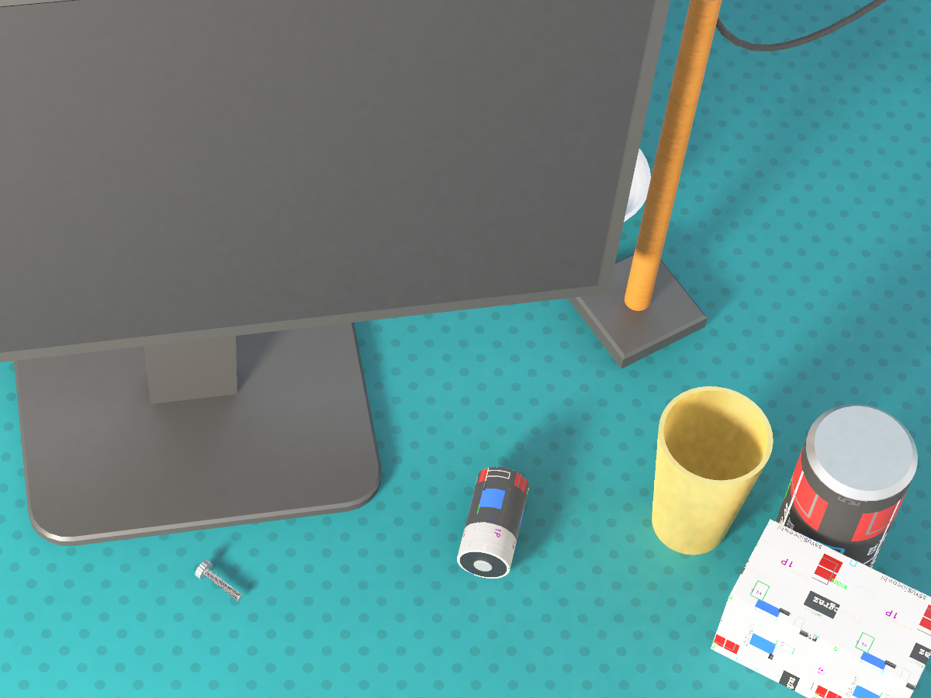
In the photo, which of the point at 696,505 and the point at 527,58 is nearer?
the point at 527,58

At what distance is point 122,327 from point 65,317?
3.6 centimetres

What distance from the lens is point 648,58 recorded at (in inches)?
49.67

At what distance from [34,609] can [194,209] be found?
10.96 inches

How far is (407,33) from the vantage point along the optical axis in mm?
1207

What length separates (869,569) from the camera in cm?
137.5

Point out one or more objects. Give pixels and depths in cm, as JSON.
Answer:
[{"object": "cup", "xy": [709, 450], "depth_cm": 144.3}, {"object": "monitor", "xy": [278, 222], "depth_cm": 132.3}]

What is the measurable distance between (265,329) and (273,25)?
0.908 feet

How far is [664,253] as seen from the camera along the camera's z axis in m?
1.582

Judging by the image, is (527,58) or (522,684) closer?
(527,58)

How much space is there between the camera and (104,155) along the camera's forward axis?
1.245m

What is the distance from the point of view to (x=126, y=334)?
4.558ft

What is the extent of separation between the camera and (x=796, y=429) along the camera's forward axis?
4.958 feet

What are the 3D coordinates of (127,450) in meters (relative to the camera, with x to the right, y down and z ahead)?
(-0.211, 0.064, 1.456)

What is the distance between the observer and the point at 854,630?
135.2cm

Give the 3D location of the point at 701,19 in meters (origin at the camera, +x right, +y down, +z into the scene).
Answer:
(0.132, -0.183, 1.298)

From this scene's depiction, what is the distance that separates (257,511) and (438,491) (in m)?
0.116

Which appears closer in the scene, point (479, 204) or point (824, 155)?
point (479, 204)
